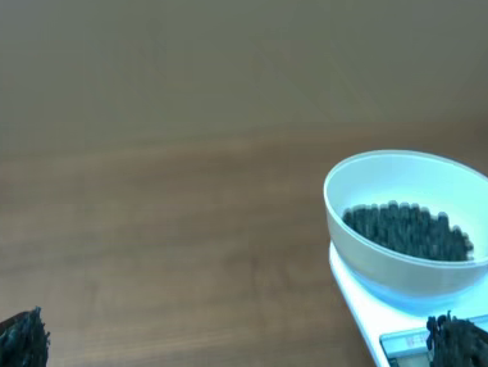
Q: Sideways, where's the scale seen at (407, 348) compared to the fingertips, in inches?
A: right: 5.1 inches
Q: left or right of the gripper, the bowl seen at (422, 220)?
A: right
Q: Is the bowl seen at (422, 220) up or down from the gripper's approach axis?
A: down
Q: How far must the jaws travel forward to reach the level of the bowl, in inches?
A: about 11.7 inches
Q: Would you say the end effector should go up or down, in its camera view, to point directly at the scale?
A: down
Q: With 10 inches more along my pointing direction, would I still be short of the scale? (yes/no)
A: no
